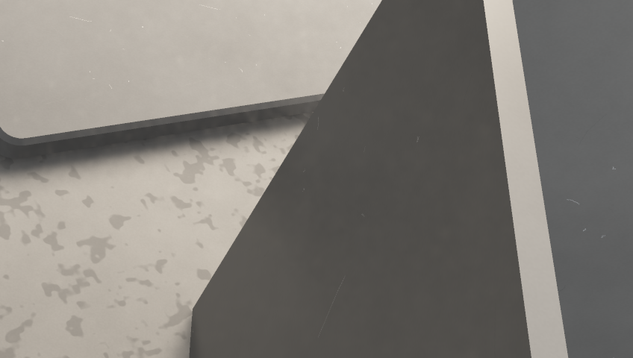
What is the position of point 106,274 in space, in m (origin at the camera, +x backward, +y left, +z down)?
(-0.516, 0.080, 0.036)

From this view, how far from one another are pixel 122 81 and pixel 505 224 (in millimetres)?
308

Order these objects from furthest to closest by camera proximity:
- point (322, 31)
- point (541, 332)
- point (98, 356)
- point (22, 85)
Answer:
point (322, 31) → point (22, 85) → point (98, 356) → point (541, 332)

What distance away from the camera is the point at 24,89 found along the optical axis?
1.781 feet

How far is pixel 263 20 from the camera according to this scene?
632 mm

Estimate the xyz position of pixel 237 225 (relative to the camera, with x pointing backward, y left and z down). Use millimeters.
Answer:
(-560, 33, 19)

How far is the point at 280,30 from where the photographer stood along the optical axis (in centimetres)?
63.3

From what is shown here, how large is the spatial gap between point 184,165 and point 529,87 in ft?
0.62

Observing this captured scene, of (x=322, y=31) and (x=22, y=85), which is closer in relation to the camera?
(x=22, y=85)

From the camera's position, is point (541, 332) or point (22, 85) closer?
point (541, 332)

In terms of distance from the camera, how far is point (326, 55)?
635 mm

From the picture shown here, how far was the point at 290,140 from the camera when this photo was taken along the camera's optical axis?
0.61 metres

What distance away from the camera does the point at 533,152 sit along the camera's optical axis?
12.01 inches

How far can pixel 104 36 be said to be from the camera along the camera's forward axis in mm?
581

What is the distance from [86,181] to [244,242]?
0.09m

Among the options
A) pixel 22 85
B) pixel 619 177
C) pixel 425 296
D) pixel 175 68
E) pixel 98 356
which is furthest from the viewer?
pixel 175 68

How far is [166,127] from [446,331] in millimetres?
286

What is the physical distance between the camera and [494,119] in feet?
1.02

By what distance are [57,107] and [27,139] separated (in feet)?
0.07

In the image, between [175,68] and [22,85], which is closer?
[22,85]

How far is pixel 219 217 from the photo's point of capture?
0.56 m

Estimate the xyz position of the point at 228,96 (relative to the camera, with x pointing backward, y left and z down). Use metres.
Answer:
(-0.589, 0.038, -0.036)

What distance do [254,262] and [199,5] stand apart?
19.5 centimetres
